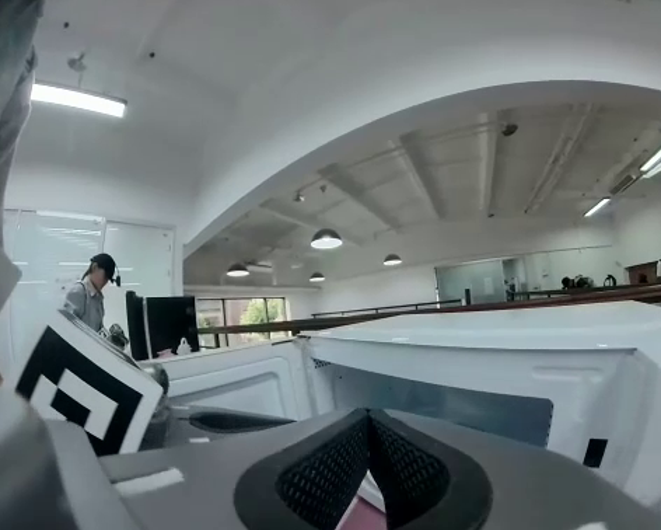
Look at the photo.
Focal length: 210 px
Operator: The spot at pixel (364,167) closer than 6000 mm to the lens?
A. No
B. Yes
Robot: B
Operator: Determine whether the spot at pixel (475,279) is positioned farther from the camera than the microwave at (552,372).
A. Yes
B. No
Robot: A
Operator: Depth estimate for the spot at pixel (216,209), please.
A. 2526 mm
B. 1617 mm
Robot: A
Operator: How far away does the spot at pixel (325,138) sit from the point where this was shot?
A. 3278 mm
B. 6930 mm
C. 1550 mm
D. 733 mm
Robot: C
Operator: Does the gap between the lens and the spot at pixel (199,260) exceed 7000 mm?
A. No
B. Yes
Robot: A
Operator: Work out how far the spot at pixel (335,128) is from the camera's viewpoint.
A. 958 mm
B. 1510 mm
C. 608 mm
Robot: B
